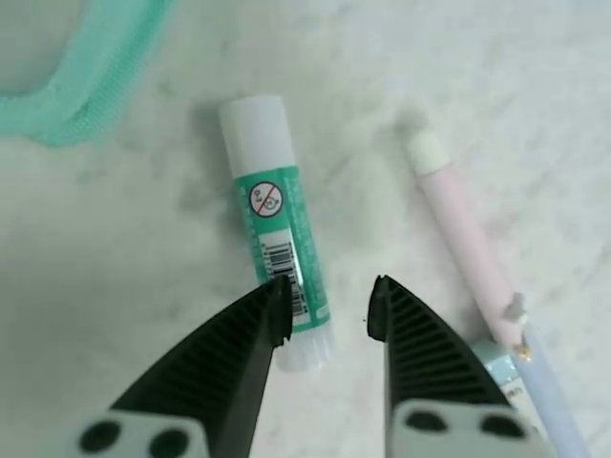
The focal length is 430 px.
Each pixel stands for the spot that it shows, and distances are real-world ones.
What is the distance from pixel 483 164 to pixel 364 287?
6.3cm

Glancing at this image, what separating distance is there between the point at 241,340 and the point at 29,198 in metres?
0.095

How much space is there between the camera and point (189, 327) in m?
0.156

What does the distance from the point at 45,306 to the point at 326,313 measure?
9.8cm

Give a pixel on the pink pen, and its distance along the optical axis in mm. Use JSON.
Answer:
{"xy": [466, 239], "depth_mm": 155}

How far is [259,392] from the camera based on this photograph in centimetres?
11.2

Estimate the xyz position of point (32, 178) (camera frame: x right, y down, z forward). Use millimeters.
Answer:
(-90, -15, 147)

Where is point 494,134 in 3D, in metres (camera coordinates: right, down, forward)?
(0.071, -0.032, 0.160)

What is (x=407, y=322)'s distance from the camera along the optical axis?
0.353 ft

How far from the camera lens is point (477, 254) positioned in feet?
0.509

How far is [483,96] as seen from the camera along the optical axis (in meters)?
0.158

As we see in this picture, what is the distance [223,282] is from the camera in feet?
0.511

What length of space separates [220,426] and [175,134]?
0.332 feet

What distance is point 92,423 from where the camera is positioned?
0.252ft

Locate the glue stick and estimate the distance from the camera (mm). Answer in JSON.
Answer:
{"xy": [271, 247], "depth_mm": 142}

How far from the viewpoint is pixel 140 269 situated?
15.3 centimetres
